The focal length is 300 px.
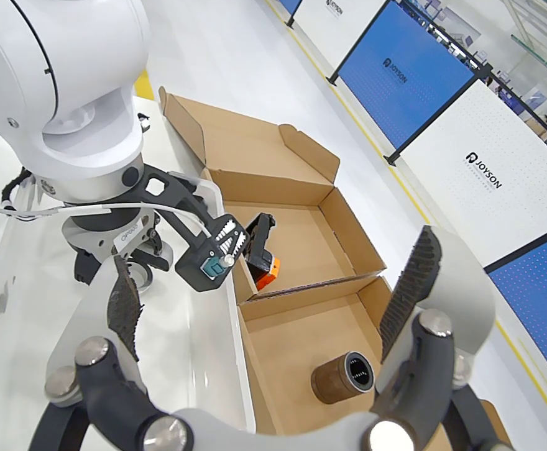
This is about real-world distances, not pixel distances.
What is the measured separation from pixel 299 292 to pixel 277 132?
0.499m

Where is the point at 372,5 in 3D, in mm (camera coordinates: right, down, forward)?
(1067, -2412, 3242)

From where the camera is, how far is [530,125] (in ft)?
7.617

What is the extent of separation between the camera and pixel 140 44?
0.589 feet

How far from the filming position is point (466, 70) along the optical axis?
2576mm

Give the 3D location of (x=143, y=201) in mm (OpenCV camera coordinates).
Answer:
(-99, -18, 228)

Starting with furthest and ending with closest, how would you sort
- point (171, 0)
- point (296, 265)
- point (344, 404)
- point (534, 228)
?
point (171, 0), point (534, 228), point (296, 265), point (344, 404)

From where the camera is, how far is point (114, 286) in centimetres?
9.9

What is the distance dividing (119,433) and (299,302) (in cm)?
39.5

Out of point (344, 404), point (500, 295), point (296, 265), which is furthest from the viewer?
point (500, 295)

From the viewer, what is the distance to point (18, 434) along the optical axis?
230mm

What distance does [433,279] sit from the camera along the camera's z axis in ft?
0.286

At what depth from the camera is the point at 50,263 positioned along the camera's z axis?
32.8 cm

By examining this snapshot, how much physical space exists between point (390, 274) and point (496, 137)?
1.656m

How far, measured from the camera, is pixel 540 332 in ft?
7.052

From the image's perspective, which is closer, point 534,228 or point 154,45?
point 154,45

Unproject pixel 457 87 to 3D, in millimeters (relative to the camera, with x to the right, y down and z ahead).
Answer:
(1649, -1257, 2641)

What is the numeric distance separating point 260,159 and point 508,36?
4.473 meters

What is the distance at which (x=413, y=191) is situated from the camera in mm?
2850

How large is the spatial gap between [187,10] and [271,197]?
2825mm

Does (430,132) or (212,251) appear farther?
(430,132)

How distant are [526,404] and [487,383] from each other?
442 mm

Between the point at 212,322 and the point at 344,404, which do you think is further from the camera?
the point at 344,404
